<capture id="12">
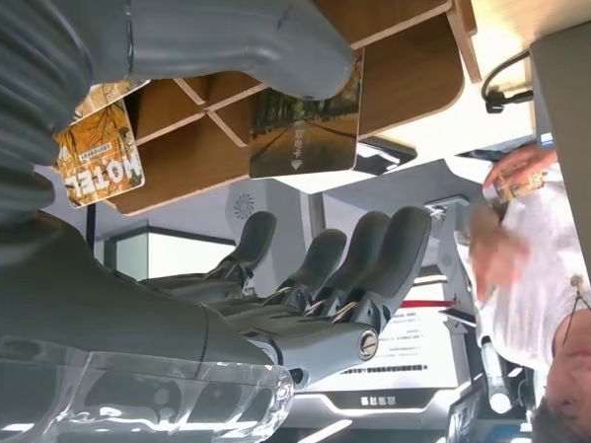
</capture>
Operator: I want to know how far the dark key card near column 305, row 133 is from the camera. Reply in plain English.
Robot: 178 millimeters or so.
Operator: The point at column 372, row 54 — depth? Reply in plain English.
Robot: I'd say 178 millimeters.
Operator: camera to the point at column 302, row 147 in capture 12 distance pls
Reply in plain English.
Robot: Around 178 millimeters.
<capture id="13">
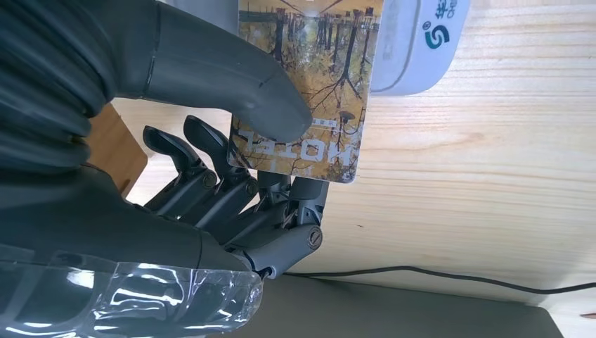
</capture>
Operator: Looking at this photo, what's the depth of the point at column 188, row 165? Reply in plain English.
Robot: It's about 171 millimeters away.
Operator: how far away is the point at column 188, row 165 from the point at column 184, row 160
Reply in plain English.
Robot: Somewhere around 4 millimeters.
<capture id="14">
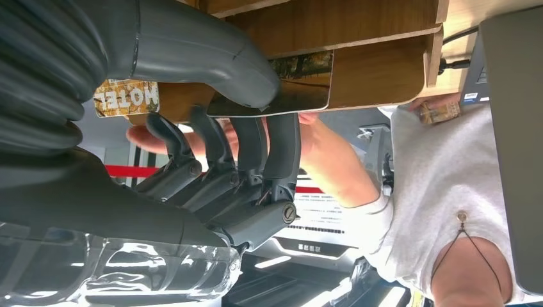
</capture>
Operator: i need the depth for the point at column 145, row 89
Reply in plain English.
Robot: That's 157 millimeters.
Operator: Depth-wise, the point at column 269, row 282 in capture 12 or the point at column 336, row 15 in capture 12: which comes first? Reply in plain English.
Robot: Pretty sure it's the point at column 336, row 15 in capture 12.
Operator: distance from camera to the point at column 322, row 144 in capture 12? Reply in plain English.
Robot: The point at column 322, row 144 in capture 12 sits about 173 millimeters away.
